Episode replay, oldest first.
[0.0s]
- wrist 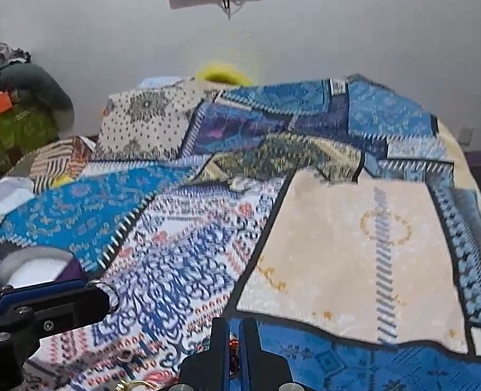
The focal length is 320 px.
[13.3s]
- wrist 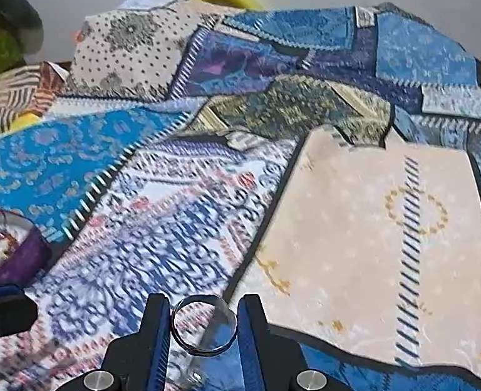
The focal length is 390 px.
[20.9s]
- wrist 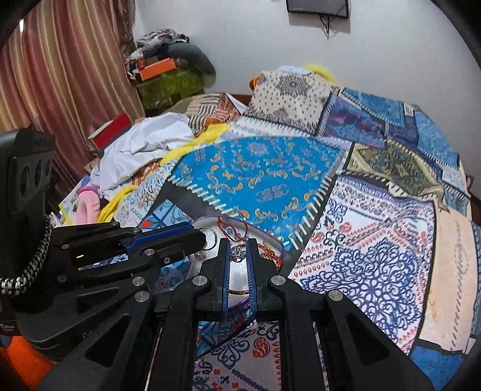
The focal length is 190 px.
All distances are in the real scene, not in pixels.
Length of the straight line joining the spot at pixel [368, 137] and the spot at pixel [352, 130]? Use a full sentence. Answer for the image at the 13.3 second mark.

The vector from the spot at pixel [368, 137] to the spot at pixel [352, 130] has a length of 2.1 centimeters.

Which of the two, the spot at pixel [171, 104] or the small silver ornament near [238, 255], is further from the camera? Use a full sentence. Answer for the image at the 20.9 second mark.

Comparing the small silver ornament near [238, 255] and the spot at pixel [171, 104], the more distant object is the spot at pixel [171, 104].

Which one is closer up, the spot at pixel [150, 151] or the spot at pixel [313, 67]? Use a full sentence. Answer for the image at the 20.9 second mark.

Of the spot at pixel [150, 151] and the spot at pixel [313, 67], nearest the camera position is the spot at pixel [150, 151].

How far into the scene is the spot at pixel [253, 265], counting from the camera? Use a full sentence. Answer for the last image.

Seen from the camera, the spot at pixel [253, 265] lies at a depth of 9.4 centimeters.

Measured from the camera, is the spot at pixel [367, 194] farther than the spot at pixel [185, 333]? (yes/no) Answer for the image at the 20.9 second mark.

yes

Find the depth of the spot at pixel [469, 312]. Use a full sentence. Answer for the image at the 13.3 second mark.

Along the camera's viewing axis, the spot at pixel [469, 312] is 20.2 centimeters out.

